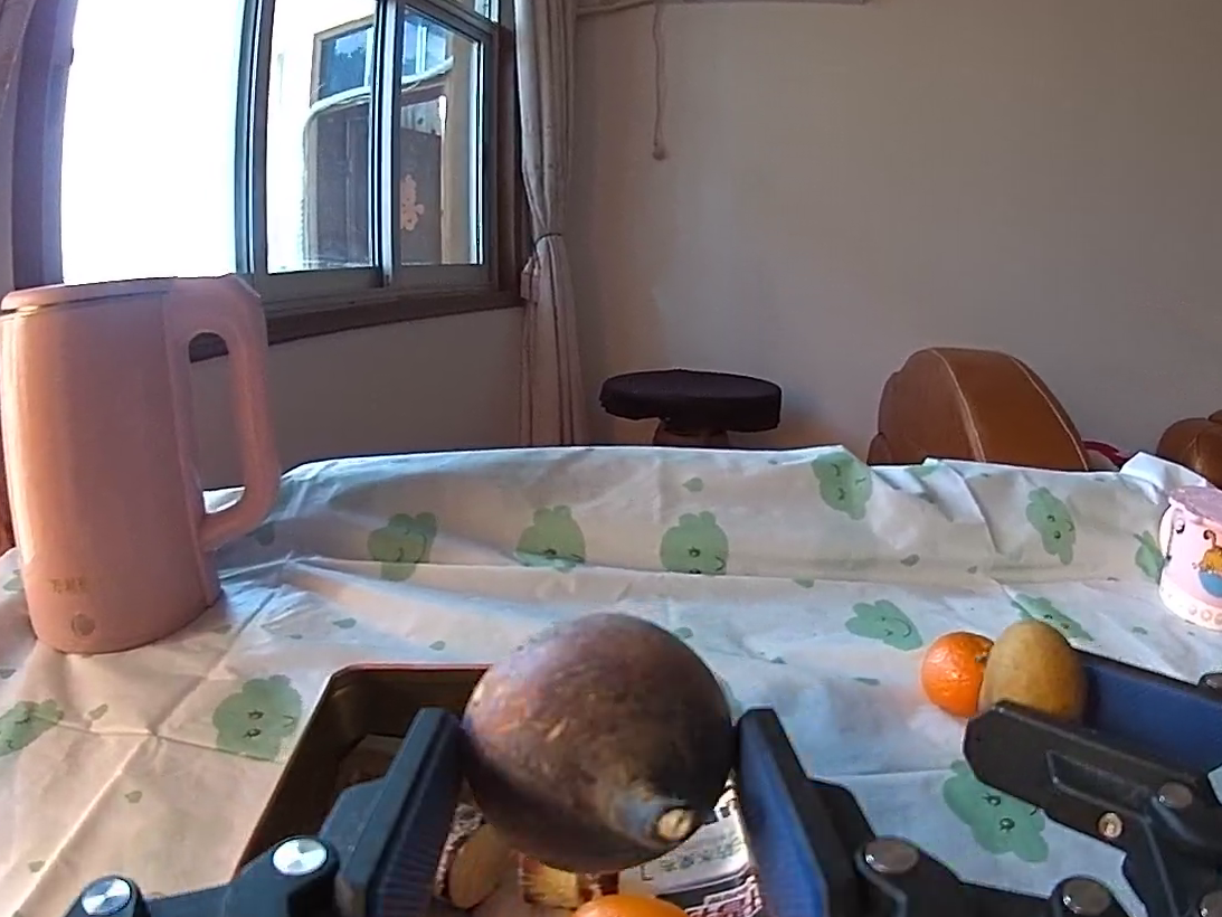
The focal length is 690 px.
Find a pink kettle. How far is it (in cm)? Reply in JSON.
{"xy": [115, 536], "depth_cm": 32.1}
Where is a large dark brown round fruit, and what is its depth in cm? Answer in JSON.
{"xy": [600, 753], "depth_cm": 10.1}
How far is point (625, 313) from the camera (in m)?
2.544
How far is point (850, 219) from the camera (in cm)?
214.9
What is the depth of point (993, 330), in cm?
210.7
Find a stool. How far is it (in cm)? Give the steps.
Pixel: (700, 409)
Edges: (600, 405), (779, 410)
Apparent span = sqrt((779 - 600)**2 + (410 - 405)**2) = 179 px
Real span ~ 56.9 cm
Depth = focal length * real span / apparent span = 690 * 56.9 / 179 = 219.3 cm
